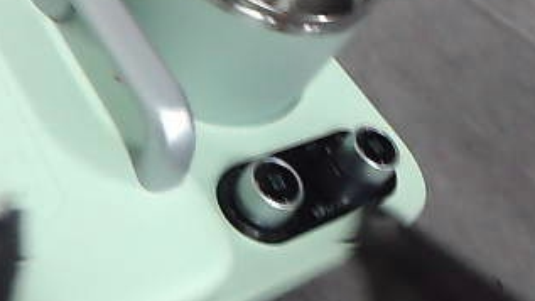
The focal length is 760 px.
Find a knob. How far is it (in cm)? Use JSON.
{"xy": [267, 186], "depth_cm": 39.7}
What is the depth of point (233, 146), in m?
0.433
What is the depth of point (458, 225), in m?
0.545
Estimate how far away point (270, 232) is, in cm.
39.5
